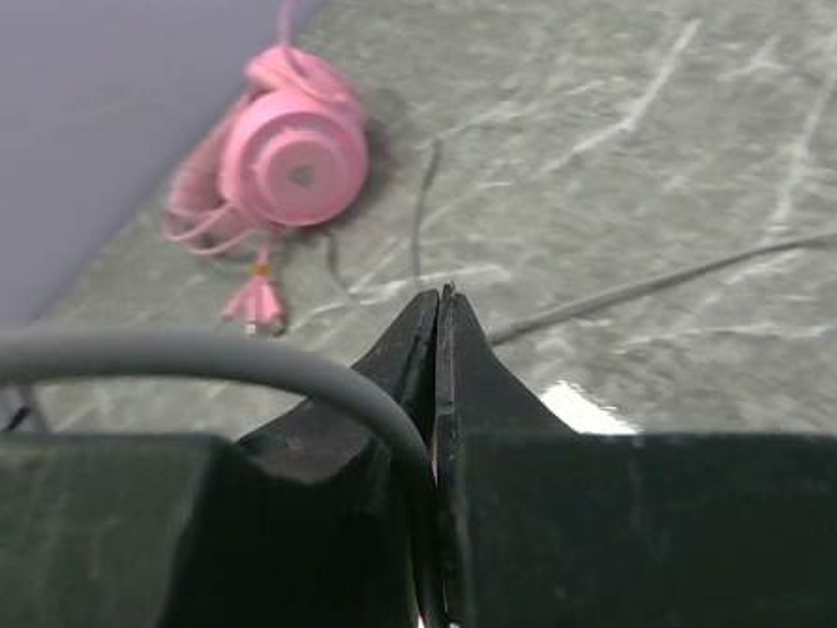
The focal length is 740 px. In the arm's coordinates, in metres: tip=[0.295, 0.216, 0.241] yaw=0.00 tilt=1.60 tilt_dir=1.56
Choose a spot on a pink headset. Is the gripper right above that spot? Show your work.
Pink headset: at (282, 164)
Where the gripper would land: (733, 594)
Offset right in the picture ≈ -0.238 m
Offset up in the picture ≈ 0.298 m
Picture right, in the arm's axes = (cos(yaw), sin(yaw)) = (cos(0.00), sin(0.00)) = (1.000, 0.000)
Picture up, in the arm's axes = (-sin(yaw), cos(yaw)) = (0.000, 1.000)
Move = offset right × picture right + offset up × picture up = -0.238 × (1.000, 0.000) + 0.298 × (0.000, 1.000) = (-0.238, 0.298) m
Goal = tip + move = (0.295, 0.216) + (-0.238, 0.298) = (0.057, 0.514) m
Length of the move = √((-0.238)² + 0.298²) = 0.381 m
Lined up (within 0.02 m)? 0.381 ≥ 0.02, so no
